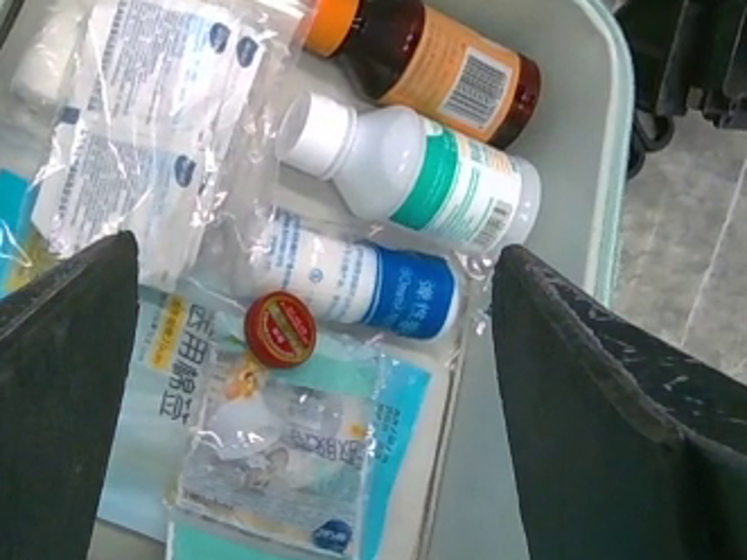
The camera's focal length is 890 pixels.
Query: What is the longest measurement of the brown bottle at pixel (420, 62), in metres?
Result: Around 0.097 metres
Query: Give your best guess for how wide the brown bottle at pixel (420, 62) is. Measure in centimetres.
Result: Around 4.0 centimetres
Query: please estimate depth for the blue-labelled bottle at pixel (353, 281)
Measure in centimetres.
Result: Around 31.5 centimetres
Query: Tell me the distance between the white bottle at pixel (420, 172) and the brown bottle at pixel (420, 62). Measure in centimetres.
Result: Around 4.5 centimetres
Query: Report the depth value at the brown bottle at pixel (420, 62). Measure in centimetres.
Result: Around 34.0 centimetres
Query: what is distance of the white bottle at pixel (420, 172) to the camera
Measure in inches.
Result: Around 12.8 inches
